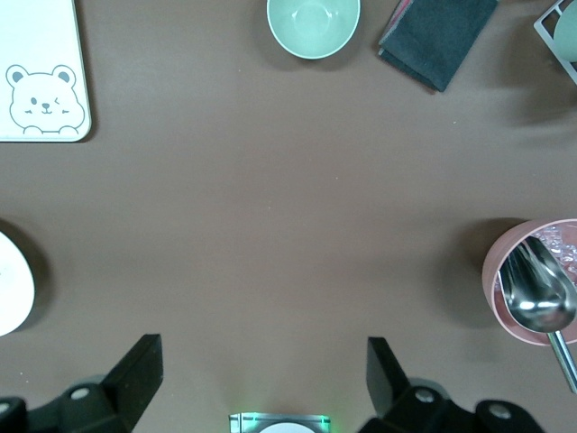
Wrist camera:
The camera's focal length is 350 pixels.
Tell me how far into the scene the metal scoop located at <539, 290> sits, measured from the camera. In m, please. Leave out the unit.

0.527

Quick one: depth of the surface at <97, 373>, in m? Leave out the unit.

0.655

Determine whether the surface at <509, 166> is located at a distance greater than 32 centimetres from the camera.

Yes.

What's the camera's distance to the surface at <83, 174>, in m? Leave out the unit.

0.560

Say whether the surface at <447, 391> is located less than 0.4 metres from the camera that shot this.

No.

